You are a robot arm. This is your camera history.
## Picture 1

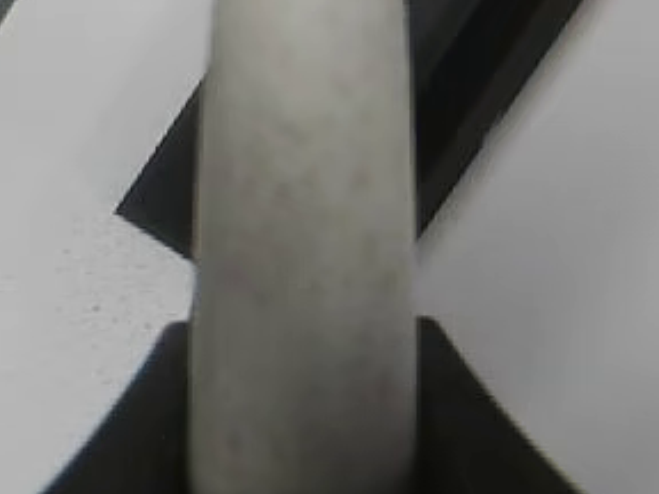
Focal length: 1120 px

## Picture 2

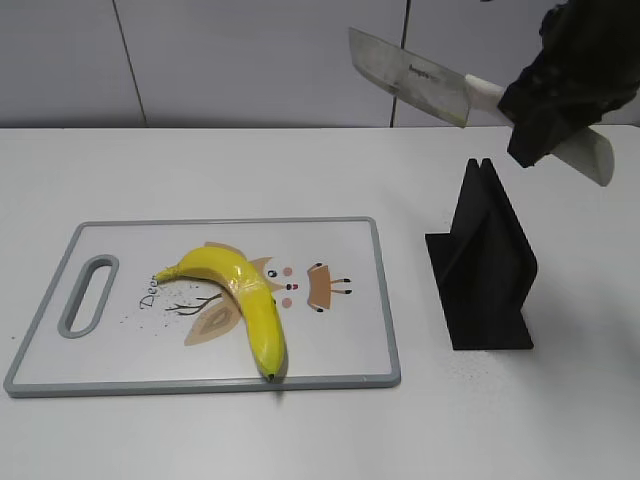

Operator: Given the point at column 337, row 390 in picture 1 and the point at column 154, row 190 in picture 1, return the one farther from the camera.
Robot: The point at column 154, row 190 in picture 1.
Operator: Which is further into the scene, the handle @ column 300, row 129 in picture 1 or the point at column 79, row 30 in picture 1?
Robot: The point at column 79, row 30 in picture 1.
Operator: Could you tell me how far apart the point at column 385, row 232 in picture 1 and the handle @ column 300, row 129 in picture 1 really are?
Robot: Approximately 1.1 centimetres.
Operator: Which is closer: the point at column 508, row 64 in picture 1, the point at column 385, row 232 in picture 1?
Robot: The point at column 385, row 232 in picture 1.
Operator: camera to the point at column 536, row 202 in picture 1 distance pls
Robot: Approximately 33.4 centimetres.
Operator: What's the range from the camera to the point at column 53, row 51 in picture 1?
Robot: Approximately 31.6 centimetres.
